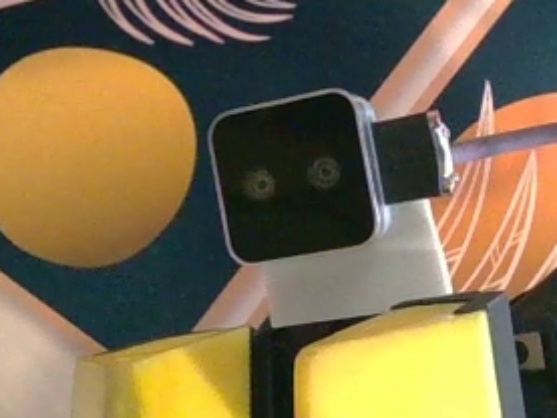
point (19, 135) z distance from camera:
64.4 centimetres.
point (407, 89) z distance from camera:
64.3 centimetres.
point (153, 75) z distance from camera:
64.0 centimetres.
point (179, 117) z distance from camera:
64.4 centimetres.
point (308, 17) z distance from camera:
63.6 centimetres.
